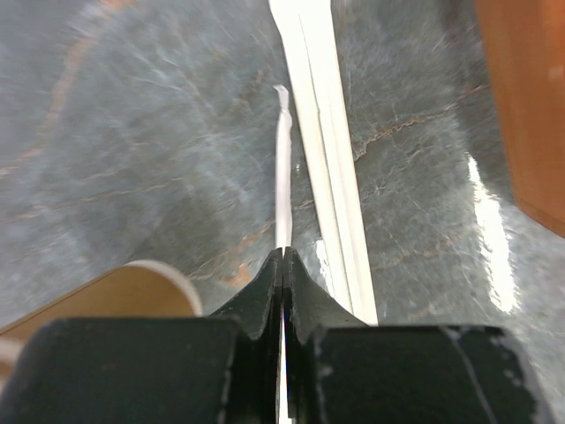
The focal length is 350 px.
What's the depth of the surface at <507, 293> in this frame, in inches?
6.8 inches.
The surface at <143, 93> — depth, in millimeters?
170 millimeters.
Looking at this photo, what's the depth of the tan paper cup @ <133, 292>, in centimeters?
16.4 centimeters.
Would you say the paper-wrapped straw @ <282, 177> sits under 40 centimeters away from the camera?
Yes.
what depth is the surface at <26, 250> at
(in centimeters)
21.4 centimeters.
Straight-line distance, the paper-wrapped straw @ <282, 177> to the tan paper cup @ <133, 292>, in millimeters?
90 millimeters.
